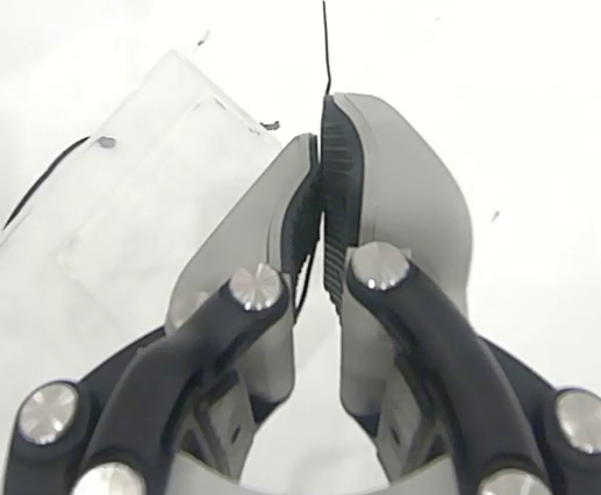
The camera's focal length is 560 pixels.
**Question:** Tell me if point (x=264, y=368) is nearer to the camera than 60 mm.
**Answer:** no

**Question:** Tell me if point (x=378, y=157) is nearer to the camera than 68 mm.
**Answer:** no

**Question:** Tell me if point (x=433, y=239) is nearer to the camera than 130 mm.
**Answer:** yes

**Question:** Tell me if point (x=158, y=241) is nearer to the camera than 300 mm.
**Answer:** yes

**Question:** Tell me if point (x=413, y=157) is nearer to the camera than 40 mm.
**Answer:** no

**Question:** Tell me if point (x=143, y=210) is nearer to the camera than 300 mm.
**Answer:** yes

